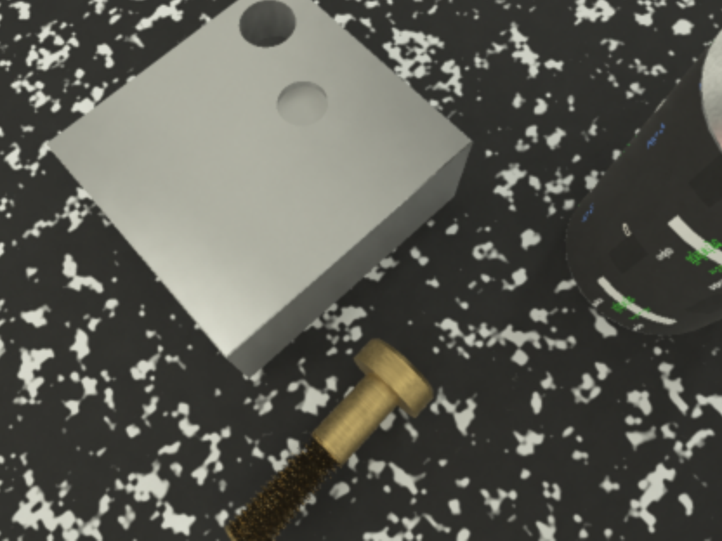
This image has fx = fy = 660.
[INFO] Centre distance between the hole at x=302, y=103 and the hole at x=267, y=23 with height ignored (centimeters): 4
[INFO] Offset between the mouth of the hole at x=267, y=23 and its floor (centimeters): 2
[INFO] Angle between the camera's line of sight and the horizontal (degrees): 73
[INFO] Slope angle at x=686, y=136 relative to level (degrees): 90
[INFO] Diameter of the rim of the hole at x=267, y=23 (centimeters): 2
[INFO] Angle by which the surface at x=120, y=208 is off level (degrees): 0
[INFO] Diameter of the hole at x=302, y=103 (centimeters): 2
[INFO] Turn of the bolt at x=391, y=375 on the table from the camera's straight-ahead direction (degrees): 42
